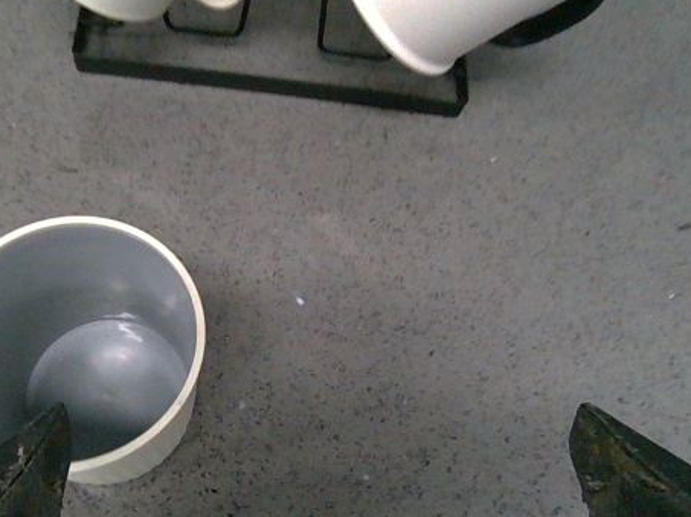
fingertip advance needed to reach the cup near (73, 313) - 145 mm.
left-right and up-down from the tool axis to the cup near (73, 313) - 89 mm to the left and 74 mm down.
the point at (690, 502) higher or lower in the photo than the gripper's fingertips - Lower.
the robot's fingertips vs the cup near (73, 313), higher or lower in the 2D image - Lower.
